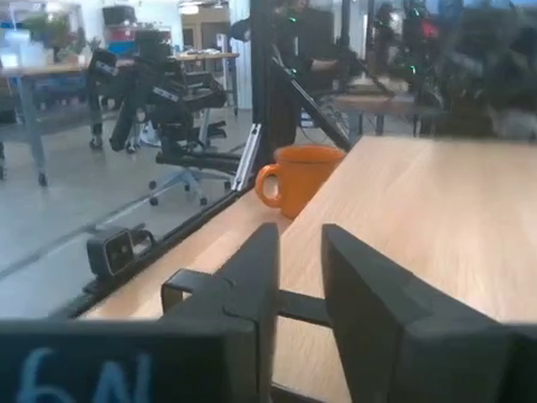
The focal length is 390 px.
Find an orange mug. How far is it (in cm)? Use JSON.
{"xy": [303, 177], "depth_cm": 57.9}
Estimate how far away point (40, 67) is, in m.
3.665
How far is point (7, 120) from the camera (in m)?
3.946
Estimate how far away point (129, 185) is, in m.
3.299
